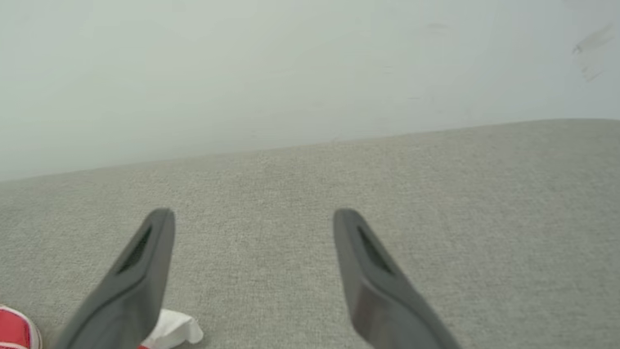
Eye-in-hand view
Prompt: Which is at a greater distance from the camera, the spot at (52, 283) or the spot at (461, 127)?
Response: spot at (461, 127)

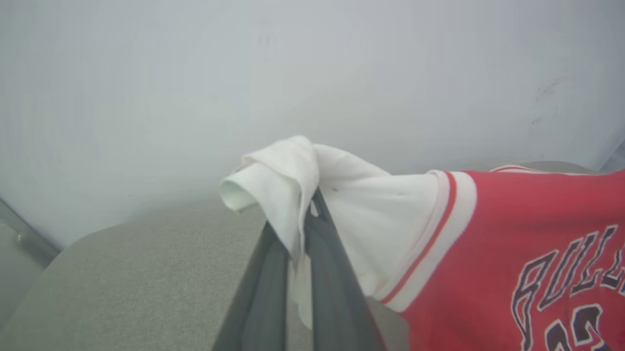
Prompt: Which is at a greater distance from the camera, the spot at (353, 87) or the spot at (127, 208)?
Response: spot at (127, 208)

